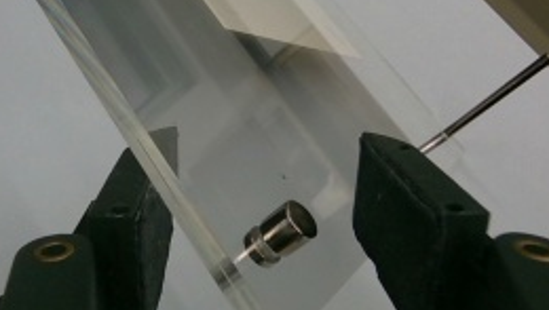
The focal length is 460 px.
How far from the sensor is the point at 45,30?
0.589 ft

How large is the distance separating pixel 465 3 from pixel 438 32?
9.2 cm

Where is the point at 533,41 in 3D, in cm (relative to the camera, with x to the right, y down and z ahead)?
(70.5, -31.5, 133.0)

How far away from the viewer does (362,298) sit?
0.19 m

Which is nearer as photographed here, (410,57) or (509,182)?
(509,182)

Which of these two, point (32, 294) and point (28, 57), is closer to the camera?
point (32, 294)

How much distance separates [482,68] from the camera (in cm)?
37.1

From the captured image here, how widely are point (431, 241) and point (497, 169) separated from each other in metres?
0.25

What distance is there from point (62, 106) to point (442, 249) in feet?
0.47

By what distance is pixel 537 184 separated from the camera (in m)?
0.31

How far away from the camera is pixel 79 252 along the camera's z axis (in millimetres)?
66

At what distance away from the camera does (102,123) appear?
0.561 ft

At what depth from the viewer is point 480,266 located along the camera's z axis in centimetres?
7.3

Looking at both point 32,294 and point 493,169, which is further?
point 493,169

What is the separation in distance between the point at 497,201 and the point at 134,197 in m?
0.25

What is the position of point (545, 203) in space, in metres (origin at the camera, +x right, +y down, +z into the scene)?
(0.167, 0.030, 0.304)

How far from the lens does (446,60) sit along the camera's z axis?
349 mm
